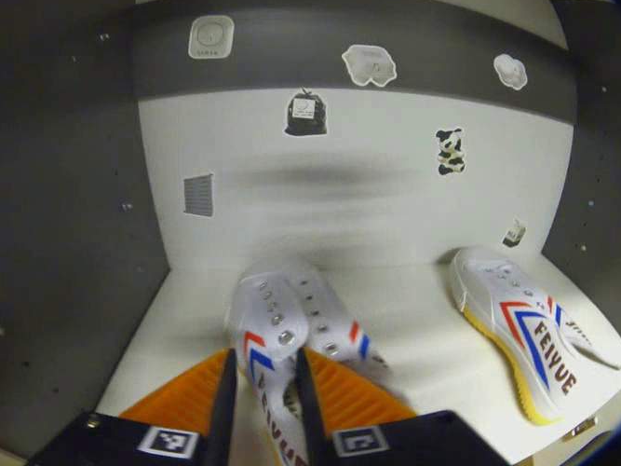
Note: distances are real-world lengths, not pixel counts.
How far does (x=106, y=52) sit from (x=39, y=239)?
15.2cm

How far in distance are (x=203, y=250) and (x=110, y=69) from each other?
212 mm

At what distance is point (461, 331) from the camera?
218mm

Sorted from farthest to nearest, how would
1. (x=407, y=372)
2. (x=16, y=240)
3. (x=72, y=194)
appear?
(x=407, y=372) > (x=72, y=194) > (x=16, y=240)

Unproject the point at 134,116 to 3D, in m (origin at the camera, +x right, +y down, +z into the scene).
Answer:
(-0.141, -0.108, 0.194)

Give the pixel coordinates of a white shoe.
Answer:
[281, 322]

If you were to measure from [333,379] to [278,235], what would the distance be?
186mm

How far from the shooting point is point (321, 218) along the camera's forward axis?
0.271 m

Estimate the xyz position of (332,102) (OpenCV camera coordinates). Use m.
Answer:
(0.020, -0.113, 0.209)

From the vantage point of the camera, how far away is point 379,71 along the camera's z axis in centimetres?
19.3

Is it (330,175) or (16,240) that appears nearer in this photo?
(16,240)

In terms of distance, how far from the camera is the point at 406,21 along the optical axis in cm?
16.5

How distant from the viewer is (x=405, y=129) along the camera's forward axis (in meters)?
0.224

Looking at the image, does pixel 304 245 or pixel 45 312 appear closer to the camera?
pixel 45 312

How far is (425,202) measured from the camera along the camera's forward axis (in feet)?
0.878

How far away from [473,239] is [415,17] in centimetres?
25.6

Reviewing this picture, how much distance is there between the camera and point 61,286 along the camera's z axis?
0.398 ft

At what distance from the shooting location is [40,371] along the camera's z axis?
8.9cm
